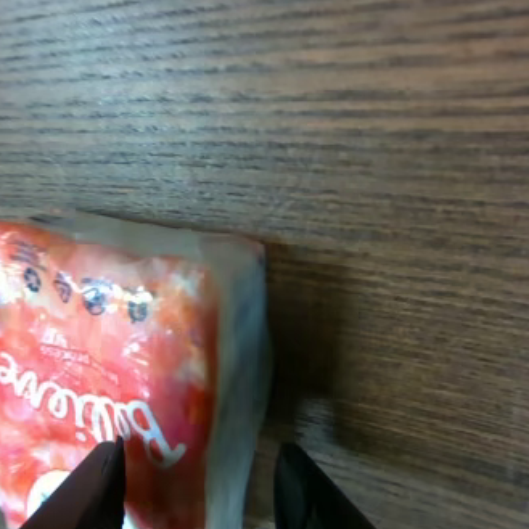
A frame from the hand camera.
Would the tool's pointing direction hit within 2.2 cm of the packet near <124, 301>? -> nope
